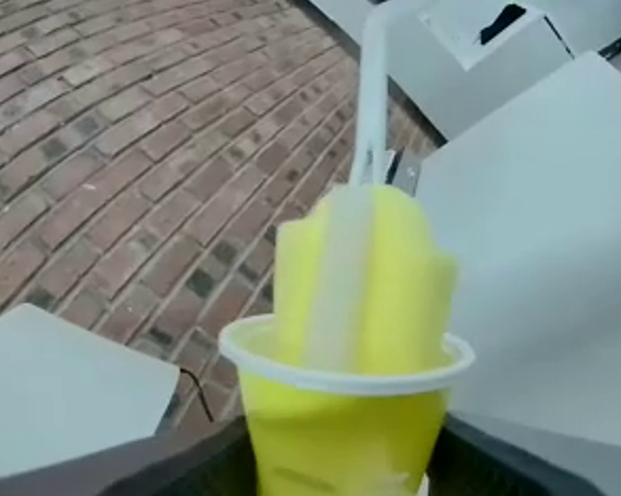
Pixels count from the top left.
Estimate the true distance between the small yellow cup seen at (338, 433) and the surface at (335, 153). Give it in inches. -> roughly 34.3 inches
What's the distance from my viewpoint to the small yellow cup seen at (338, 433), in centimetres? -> roughly 8.3 centimetres
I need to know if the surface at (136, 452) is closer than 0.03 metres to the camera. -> no
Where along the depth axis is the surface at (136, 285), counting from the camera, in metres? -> roughly 0.476 metres
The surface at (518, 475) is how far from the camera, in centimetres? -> roughly 5.9 centimetres
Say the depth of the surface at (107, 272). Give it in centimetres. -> roughly 45.7 centimetres
